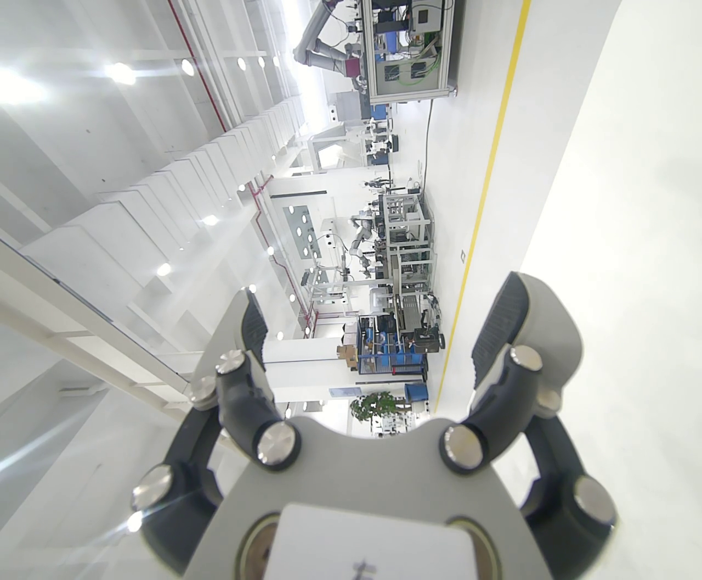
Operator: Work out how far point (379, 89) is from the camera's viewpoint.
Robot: 2645mm
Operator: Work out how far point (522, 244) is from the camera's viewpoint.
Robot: 1613mm
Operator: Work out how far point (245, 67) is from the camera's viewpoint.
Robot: 5192mm
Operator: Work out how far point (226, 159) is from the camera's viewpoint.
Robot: 4515mm
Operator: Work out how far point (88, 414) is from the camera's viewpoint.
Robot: 3655mm
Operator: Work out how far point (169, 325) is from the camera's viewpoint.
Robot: 4020mm
